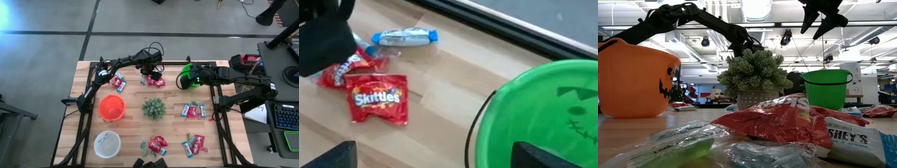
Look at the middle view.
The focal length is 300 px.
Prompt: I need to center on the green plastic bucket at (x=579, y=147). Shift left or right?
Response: right

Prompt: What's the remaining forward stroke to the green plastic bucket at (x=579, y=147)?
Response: roughly 0.192 metres

